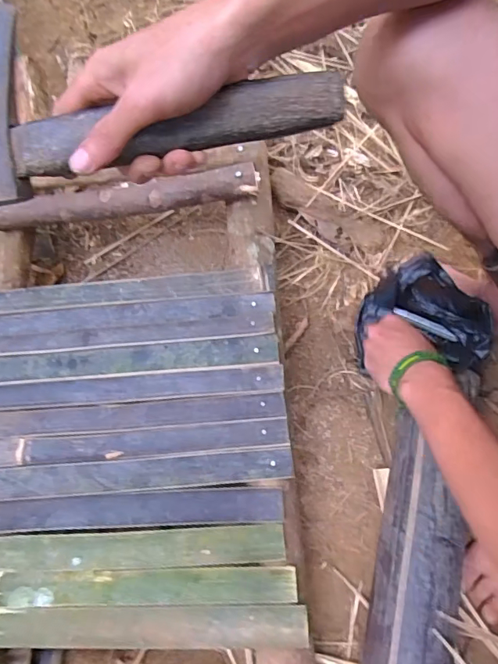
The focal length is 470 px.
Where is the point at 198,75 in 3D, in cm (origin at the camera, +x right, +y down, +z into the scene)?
(-2.8, -14.4, 24.2)

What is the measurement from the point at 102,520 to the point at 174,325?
0.770 ft

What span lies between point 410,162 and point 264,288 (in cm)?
23.9

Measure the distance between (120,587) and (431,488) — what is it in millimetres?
353

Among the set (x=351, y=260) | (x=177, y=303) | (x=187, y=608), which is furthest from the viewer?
(x=351, y=260)

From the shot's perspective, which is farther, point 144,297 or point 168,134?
point 144,297

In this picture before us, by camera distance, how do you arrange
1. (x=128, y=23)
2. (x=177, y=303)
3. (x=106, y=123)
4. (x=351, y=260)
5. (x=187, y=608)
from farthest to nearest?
(x=128, y=23)
(x=351, y=260)
(x=177, y=303)
(x=187, y=608)
(x=106, y=123)

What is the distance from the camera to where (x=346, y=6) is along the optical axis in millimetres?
271

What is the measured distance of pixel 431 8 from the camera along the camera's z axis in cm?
32.0

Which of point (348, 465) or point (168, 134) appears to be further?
point (348, 465)

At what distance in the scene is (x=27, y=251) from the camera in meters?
0.68

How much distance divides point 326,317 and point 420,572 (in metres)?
0.32

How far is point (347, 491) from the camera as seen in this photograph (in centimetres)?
65.2

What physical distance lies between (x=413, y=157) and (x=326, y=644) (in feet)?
1.81

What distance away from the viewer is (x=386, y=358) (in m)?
0.55

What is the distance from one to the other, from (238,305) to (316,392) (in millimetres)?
174

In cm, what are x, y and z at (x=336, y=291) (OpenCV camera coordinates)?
(13.3, -6.6, 72.1)

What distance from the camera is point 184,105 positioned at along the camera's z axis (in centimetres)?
25.4

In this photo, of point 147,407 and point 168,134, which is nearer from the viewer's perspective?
point 168,134

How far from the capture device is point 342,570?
2.056 ft

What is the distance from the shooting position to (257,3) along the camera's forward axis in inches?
9.36

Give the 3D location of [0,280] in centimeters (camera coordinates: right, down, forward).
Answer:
(-35.2, -7.5, 64.7)

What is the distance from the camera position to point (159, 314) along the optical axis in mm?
610
